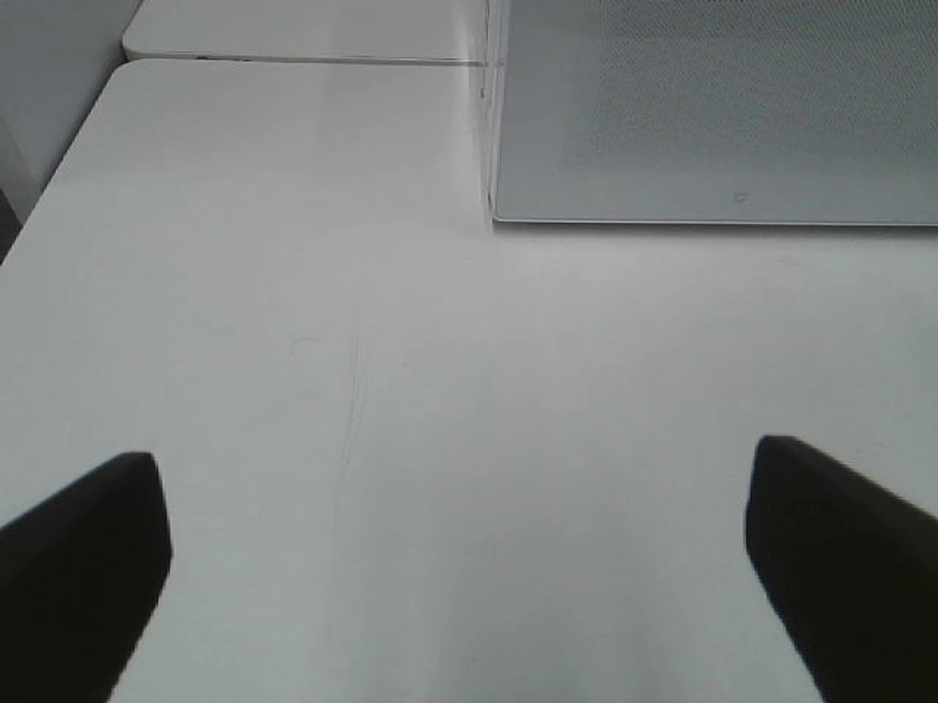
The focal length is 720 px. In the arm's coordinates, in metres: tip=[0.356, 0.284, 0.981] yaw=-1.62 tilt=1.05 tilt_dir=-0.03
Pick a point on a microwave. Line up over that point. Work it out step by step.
Microwave: pixel (717, 119)
Going straight down, the gripper lands: below the image
Offset right in the image ≈ 0.160 m
Offset up in the image ≈ 0.339 m
Image right, in the arm's axes = (cos(yaw), sin(yaw)) = (cos(-1.62), sin(-1.62)) = (-0.049, -0.999)
Image up, in the arm's axes = (-sin(yaw), cos(yaw)) = (0.999, -0.049)
Move = offset right · image right + offset up · image up = 0.160 · (-0.049, -0.999) + 0.339 · (0.999, -0.049) = (0.331, -0.176) m
Goal = tip + move = (0.356, 0.284) + (0.331, -0.176) = (0.687, 0.108) m
Distance to move = √(0.331² + (-0.176)²) = 0.375 m
Already lined up (within 0.02 m)? 0.375 ≥ 0.02, so no
